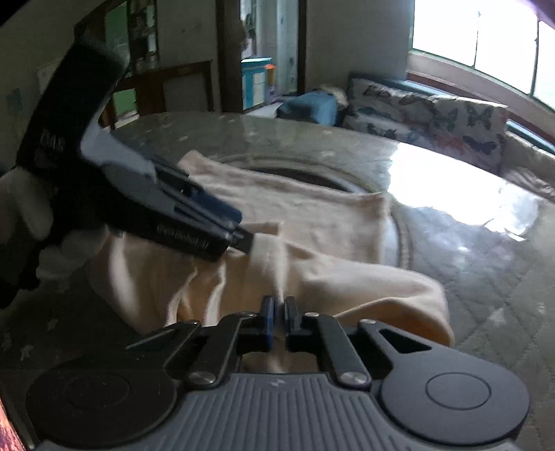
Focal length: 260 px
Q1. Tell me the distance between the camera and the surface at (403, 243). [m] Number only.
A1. 0.23

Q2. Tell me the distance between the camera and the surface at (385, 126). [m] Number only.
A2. 1.35

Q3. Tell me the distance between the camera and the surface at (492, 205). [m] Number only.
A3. 0.30

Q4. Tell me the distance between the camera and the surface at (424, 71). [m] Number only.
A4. 1.65

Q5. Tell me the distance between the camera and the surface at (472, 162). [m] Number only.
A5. 1.25

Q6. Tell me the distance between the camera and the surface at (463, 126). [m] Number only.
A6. 1.21

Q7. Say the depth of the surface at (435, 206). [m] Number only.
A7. 0.28

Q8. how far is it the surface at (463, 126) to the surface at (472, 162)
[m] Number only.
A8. 0.24

